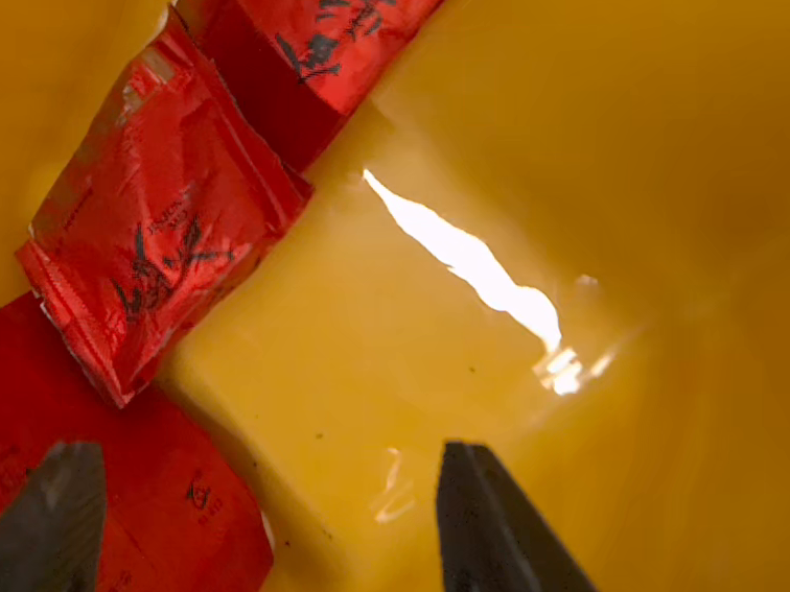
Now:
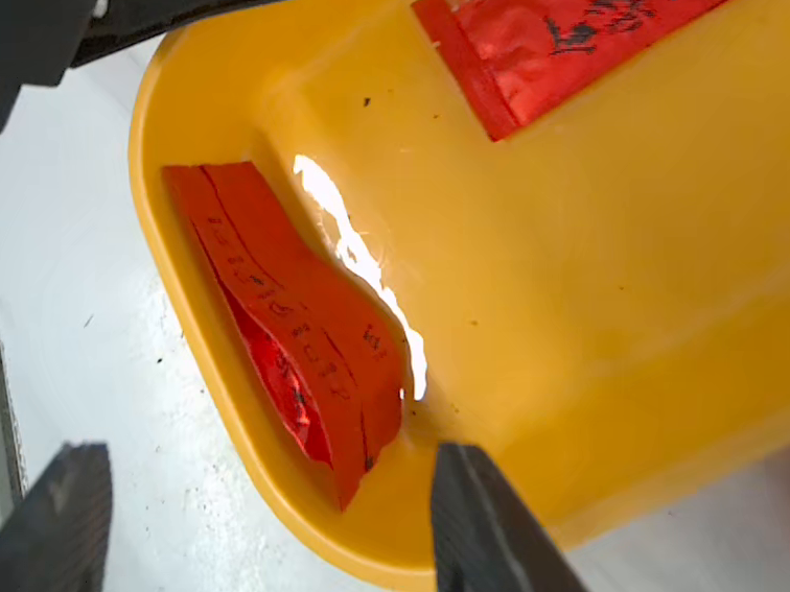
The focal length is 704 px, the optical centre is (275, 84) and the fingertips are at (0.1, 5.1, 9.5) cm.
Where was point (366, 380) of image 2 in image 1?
[186, 560]
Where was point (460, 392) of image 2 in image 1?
[328, 514]
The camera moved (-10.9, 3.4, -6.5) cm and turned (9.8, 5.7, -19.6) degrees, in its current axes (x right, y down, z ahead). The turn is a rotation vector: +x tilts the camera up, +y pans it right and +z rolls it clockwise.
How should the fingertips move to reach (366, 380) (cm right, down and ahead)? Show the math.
Same point in image 1: (186, 560)
Lens distortion: small
With the camera's turn undone = (186, 560) rotated by (-9.8, -5.7, 19.6) degrees = (-110, 693)
Parallax in x = -110 - 366 = -476 px
Pixels from centre = -110 - 275 = -385 px
Depth = (focal length * move right - pixels from centre * move ahead) / parallax = (704 * (-10.9) - (-385) * (-6.5)) / (-476) = (-7673.6 - 2502.5) / (-476) = -10176.1 / (-476) = 21.4 cm
Right of the camera ≈ 2.8 cm
Down from the camera ≈ 8.4 cm
Offset = (right, down, depth) - fingertips = (2.8, 8.4, 21.4) - (0.1, 5.1, 9.5) = (2.7, 3.3, 11.9) cm
Would closing now pinch that exact spot? no
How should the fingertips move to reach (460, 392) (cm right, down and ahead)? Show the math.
Same point in image 1: (328, 514)
Lens distortion: small
With the camera's turn undone = (328, 514) rotated by (-9.8, -5.7, 19.6) degrees = (71, 682)
Parallax in x = 71 - 460 = -389 px
Pixels from centre = 71 - 275 = -204 px
Depth = (focal length * move right - pixels from centre * move ahead) / parallax = (704 * (-10.9) - (-204) * (-6.5)) / (-389) = (-7673.6 - 1326) / (-389) = -8999.6 / (-389) = 23.1 cm
Right of the camera ≈ 6.1 cm
Down from the camera ≈ 9.4 cm
Offset = (right, down, depth) - fingertips = (6.1, 9.4, 23.1) - (0.1, 5.1, 9.5) = (6.0, 4.3, 13.6) cm
Would closing now pinch that exact spot? no
